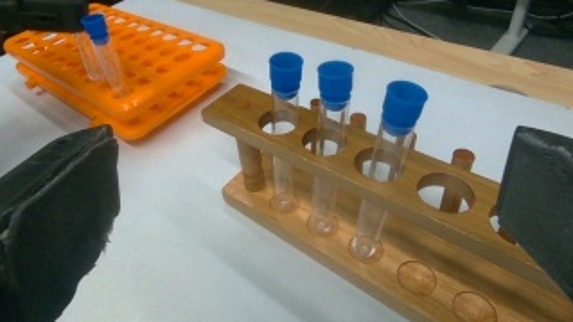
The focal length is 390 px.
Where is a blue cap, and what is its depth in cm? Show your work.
Position in the image: (288, 60)
Opposite edges: (286, 53), (286, 98)
Size in the image = 98 - 53 = 45 px
True size ~ 2.2 cm
Depth = focal length * true size / size in the image = 390 * 2.2 / 45 = 19.1 cm
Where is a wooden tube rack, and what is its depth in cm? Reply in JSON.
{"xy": [451, 276], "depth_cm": 20.7}
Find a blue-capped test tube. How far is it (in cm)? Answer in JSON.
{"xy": [406, 98], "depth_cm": 15.3}
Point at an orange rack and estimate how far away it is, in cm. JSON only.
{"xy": [173, 69], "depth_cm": 34.7}
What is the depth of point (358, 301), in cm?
21.8
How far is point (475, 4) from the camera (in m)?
1.871
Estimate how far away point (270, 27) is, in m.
0.494
